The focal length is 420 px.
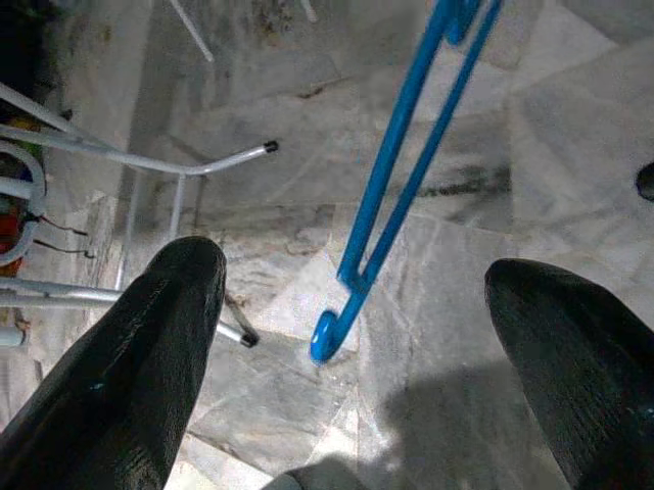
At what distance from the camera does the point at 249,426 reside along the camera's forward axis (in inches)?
37.36

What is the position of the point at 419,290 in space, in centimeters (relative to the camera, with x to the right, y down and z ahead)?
(16.6, 8.7, 77.9)

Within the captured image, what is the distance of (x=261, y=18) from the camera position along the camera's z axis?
120.7 centimetres

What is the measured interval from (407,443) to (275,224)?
56.1 cm

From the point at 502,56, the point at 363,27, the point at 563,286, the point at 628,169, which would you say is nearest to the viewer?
the point at 563,286

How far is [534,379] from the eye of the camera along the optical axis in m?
0.08

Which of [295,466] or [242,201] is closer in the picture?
[295,466]

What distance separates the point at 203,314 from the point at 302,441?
2.871 feet

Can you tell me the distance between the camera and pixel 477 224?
2.433 feet

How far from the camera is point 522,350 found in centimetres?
8.8

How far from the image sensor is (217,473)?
38.66 inches

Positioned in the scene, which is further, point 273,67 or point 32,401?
point 273,67

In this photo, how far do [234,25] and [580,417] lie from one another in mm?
1438

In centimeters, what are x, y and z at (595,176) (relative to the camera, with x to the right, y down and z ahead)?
(42.2, -10.9, 66.0)

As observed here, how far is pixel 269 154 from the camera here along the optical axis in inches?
42.33

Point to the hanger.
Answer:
[382, 182]

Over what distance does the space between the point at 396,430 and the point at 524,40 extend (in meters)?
0.76

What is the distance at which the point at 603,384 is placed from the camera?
0.206 feet
